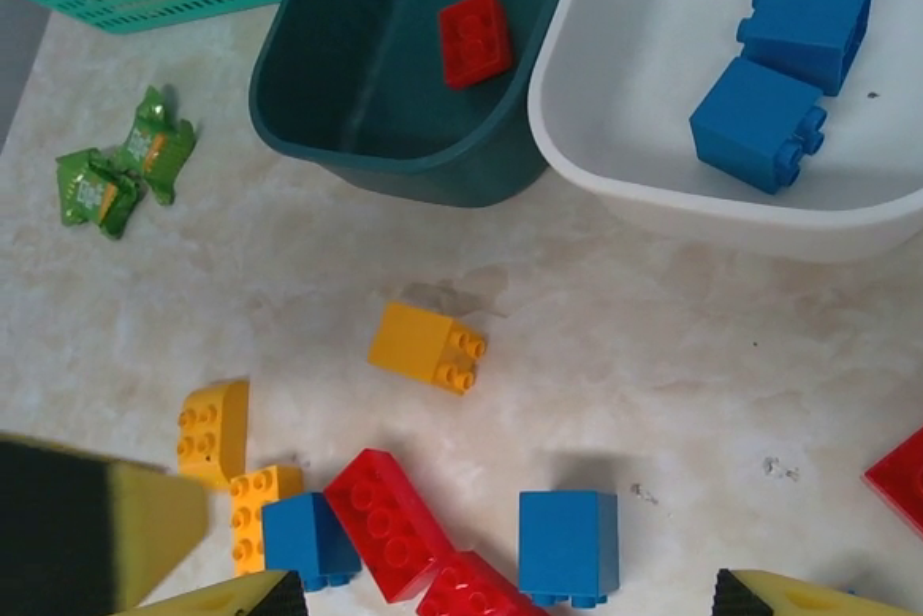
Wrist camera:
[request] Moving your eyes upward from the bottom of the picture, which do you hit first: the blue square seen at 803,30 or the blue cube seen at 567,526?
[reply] the blue cube
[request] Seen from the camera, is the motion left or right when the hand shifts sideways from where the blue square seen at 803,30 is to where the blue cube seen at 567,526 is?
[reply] left
